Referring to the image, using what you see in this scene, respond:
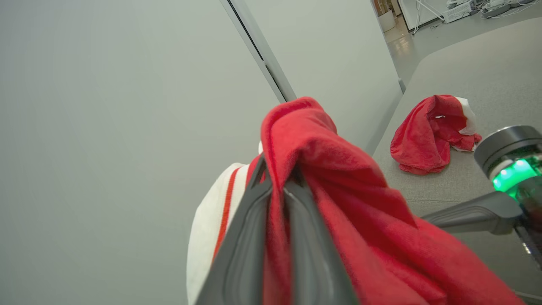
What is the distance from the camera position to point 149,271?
42.9 cm

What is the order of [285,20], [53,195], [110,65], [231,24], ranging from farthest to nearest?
1. [285,20]
2. [231,24]
3. [110,65]
4. [53,195]

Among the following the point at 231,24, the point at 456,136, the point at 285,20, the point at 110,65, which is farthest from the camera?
the point at 285,20

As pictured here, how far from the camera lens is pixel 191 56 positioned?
495 mm

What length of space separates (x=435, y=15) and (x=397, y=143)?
396.5 centimetres

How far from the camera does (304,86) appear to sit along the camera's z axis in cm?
73.5

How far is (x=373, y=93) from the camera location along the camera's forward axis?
105.3 centimetres

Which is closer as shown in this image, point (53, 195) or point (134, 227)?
point (53, 195)

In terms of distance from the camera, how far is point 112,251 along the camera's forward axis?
38.6cm

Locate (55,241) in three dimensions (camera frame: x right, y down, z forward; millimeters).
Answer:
(-380, 171, 331)

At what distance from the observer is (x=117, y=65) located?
0.399 metres

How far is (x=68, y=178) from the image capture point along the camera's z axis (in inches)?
13.68

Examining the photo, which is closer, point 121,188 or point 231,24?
point 121,188

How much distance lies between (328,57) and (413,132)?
0.494 m

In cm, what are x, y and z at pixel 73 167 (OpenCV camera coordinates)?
(-35.9, 4.2, 35.3)

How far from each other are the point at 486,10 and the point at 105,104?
3.746 m

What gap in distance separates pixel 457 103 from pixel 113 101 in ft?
2.272

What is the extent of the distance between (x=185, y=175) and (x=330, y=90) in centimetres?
63.3

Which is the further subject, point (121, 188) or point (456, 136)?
point (456, 136)

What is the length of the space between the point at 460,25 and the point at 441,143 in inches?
133.37

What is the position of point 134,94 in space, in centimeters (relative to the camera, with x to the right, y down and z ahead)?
(-28.7, -10.3, 41.9)

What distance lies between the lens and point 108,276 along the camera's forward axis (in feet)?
1.252

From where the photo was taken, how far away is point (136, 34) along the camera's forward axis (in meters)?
0.420
